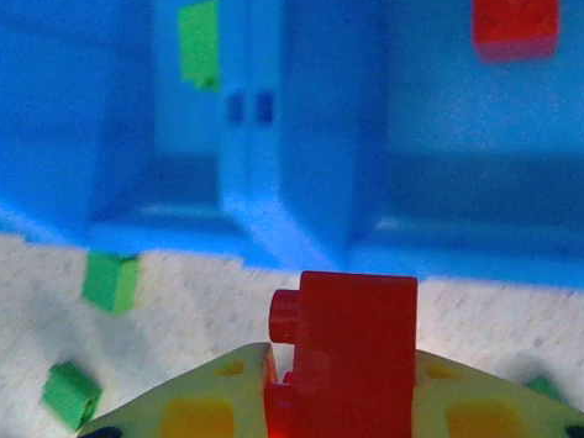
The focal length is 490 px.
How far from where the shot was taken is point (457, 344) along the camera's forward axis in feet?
0.791

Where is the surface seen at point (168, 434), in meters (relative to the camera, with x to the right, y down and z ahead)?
(-0.016, 0.029, 0.067)

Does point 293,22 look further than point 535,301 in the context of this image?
No

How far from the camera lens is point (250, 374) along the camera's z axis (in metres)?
0.082

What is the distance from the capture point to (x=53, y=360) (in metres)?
0.386

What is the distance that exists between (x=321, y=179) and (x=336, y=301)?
105 millimetres

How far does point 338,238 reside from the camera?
19.3 centimetres

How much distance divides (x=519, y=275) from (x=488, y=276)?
11 mm

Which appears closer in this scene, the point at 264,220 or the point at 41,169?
the point at 264,220

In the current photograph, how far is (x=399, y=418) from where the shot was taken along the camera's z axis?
0.069 m

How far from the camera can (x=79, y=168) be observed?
266mm

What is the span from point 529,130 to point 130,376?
0.301 m

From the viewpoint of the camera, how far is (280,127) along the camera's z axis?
0.147m

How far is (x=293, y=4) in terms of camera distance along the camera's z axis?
0.149m

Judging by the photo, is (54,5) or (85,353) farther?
(85,353)

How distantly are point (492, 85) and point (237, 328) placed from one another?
201mm

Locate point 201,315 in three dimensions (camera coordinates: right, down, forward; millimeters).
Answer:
(-56, 61, 315)

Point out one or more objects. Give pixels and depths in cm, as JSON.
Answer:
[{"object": "red lego", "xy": [351, 369], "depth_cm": 7.2}]
